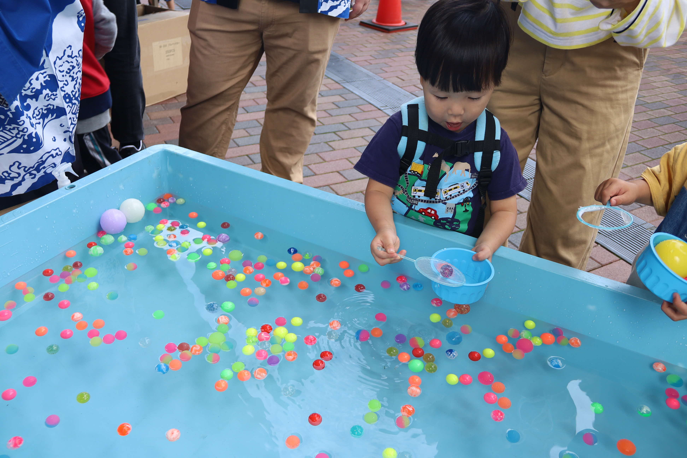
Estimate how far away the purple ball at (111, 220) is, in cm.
171.2
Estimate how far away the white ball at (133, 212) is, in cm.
177.6
